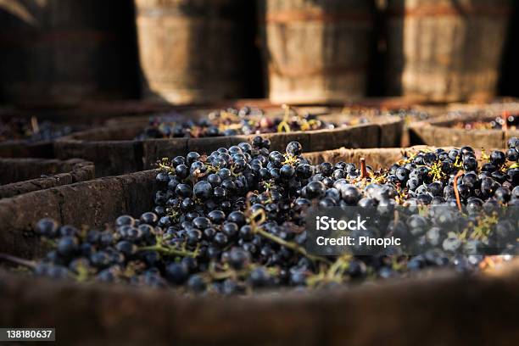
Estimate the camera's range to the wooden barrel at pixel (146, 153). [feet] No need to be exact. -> The depth at the wooden barrel at pixel (146, 153) is 4 ft.
